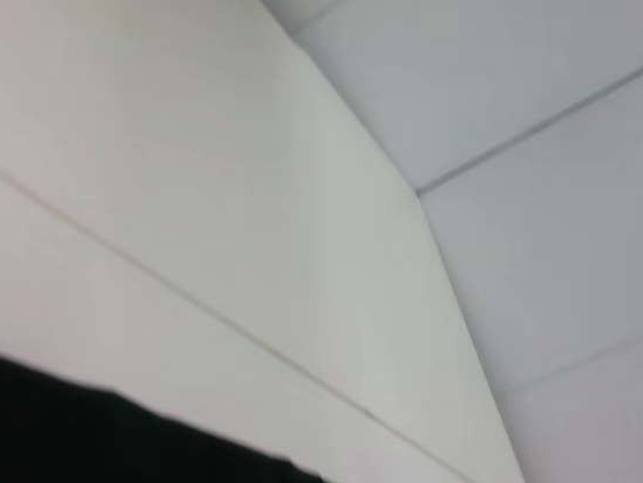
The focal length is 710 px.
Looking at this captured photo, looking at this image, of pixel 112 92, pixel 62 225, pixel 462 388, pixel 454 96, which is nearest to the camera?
pixel 62 225

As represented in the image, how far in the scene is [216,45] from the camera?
0.678m

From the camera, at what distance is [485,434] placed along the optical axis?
34.80 inches

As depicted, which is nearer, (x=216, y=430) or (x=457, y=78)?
(x=216, y=430)

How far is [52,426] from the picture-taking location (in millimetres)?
275

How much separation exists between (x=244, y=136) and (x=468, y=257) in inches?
23.57

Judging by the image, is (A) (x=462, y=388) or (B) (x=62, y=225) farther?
(A) (x=462, y=388)

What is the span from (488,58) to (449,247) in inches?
11.74

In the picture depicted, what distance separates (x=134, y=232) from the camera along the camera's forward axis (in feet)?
1.313

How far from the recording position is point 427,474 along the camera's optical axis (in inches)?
25.09

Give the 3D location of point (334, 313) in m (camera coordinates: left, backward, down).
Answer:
(-0.011, -0.621, 0.063)

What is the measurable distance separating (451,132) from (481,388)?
40.6cm

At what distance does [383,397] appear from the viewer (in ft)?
2.075

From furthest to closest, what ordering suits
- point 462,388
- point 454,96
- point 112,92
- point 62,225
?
point 454,96
point 462,388
point 112,92
point 62,225

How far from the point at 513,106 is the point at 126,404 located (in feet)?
3.054

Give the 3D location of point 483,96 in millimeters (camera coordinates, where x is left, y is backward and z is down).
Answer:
(-246, -1097, -222)

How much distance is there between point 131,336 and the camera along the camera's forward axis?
354 millimetres

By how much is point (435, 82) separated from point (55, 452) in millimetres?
901

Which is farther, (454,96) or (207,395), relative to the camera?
(454,96)

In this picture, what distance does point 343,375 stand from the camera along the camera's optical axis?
57.4cm

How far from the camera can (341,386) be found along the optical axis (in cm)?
55.8

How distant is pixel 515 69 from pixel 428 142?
170 millimetres

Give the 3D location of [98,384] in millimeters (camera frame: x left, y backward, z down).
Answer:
(100, -316, 64)
